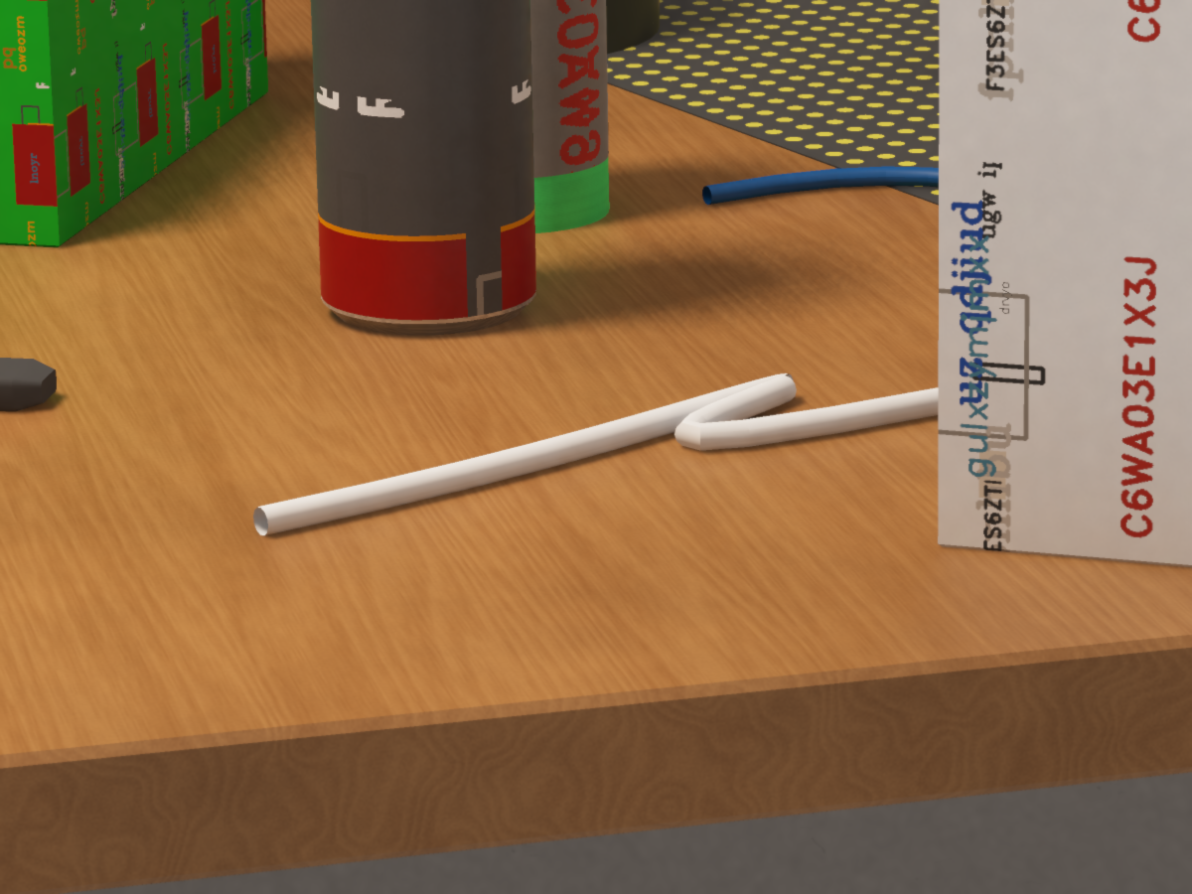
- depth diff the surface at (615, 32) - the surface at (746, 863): -1.8 metres.
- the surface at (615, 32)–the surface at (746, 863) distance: 1.8 metres.
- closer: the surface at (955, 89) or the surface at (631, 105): The surface at (955, 89).
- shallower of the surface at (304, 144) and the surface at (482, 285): The surface at (482, 285).
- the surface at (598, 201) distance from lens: 1.3 metres.
